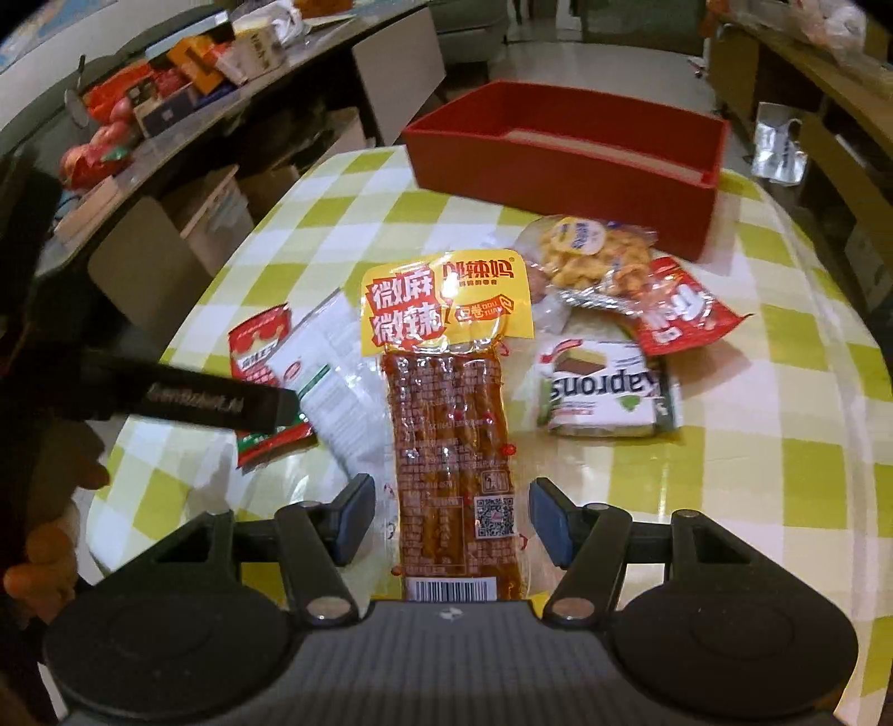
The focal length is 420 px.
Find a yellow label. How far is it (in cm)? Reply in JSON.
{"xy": [447, 298], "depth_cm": 14.6}
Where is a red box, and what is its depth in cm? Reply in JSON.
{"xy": [544, 149], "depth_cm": 27.4}
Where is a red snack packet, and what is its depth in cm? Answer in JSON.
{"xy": [680, 316], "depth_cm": 22.3}
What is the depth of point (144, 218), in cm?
31.8
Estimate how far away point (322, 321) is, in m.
0.259
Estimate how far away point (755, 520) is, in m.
0.170
